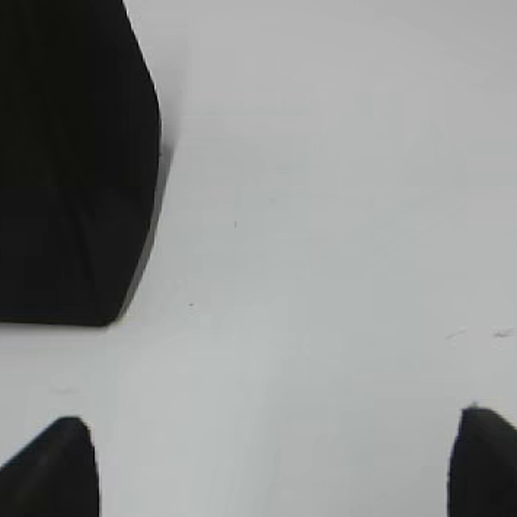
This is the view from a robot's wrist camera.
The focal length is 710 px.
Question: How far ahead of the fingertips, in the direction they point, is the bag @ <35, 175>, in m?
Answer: 0.215 m from the fingertips.

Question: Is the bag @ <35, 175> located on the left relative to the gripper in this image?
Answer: yes

